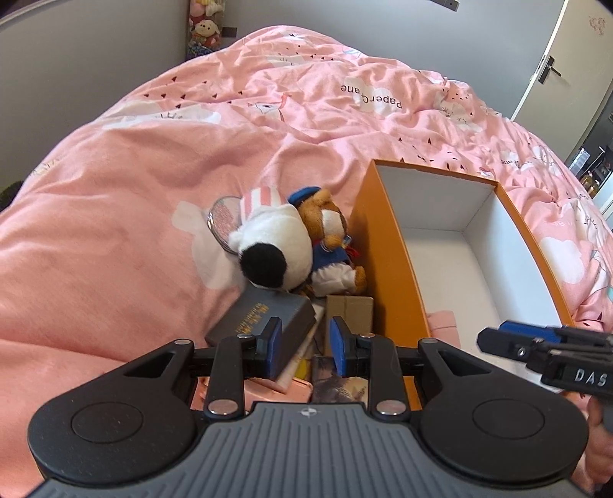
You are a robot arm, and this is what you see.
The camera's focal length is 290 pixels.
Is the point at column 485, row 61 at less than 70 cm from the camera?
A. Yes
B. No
B.

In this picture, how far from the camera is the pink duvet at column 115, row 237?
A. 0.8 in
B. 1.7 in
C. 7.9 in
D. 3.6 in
C.

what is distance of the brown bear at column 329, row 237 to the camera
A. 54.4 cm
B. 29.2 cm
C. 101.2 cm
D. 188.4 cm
B.

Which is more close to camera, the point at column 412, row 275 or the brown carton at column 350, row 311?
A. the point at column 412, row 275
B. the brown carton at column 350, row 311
A.

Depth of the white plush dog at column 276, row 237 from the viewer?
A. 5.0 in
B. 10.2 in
B.

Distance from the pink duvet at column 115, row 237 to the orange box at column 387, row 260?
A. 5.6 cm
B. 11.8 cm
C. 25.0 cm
C.

